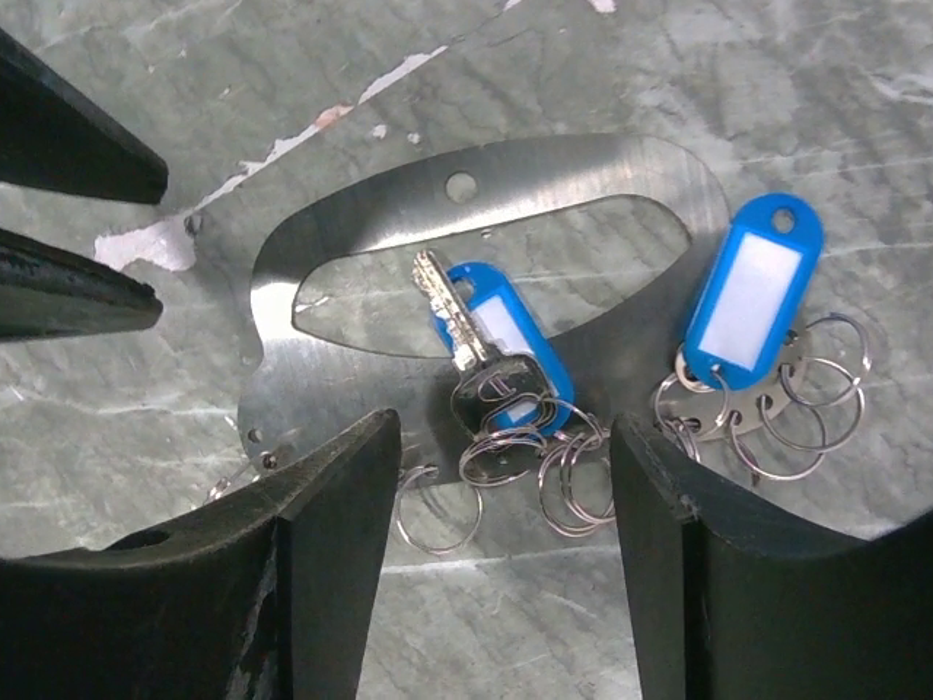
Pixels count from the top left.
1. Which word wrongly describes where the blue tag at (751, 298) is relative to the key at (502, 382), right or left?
left
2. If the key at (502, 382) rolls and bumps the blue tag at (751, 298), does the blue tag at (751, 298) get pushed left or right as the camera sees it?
right
